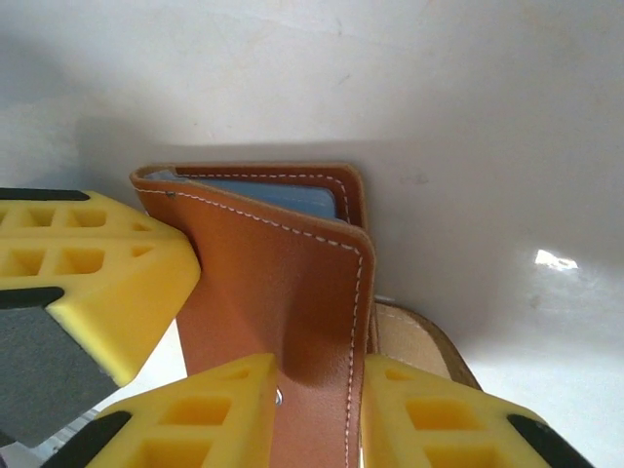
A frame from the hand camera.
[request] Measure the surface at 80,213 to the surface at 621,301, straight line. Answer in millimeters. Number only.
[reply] 141
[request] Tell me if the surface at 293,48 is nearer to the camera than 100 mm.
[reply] Yes.
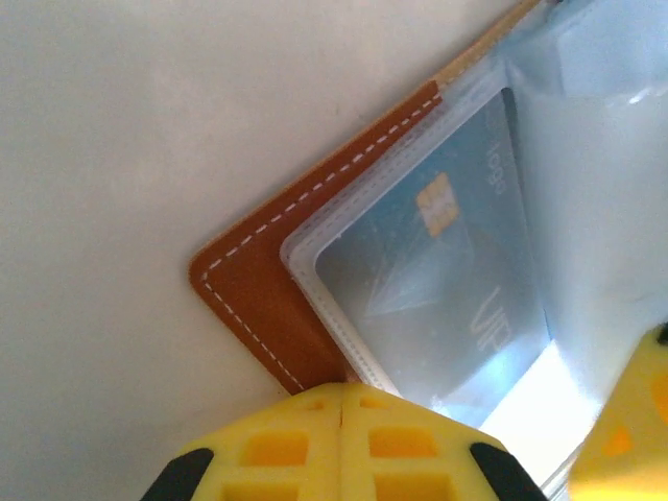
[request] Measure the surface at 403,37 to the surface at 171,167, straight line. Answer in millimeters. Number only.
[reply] 50
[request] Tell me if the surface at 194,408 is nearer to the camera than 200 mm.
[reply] Yes.
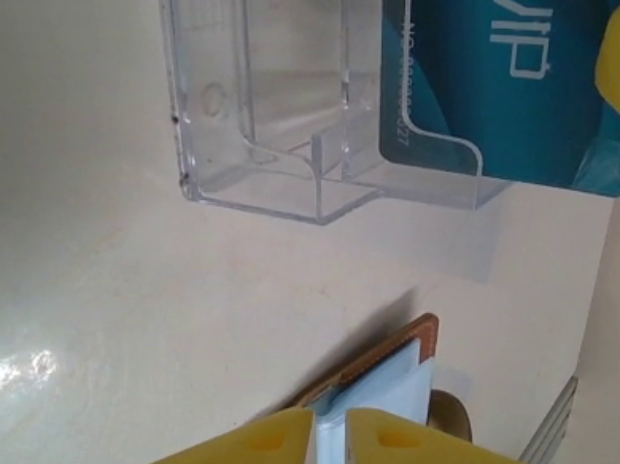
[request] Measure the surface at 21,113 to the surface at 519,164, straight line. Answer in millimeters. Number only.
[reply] 94
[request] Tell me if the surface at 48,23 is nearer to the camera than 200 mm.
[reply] Yes.
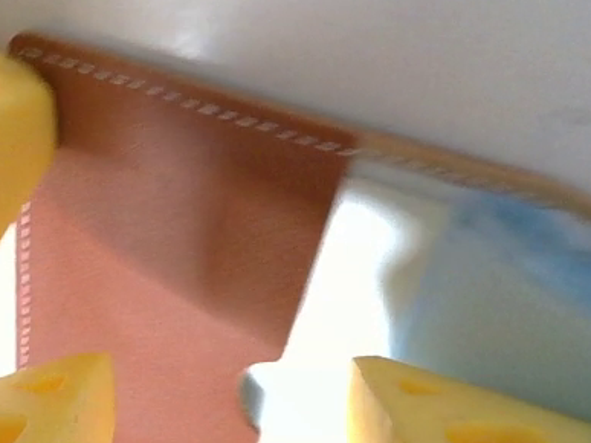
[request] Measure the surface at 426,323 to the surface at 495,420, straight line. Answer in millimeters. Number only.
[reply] 28
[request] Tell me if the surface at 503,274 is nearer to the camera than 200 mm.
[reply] Yes.
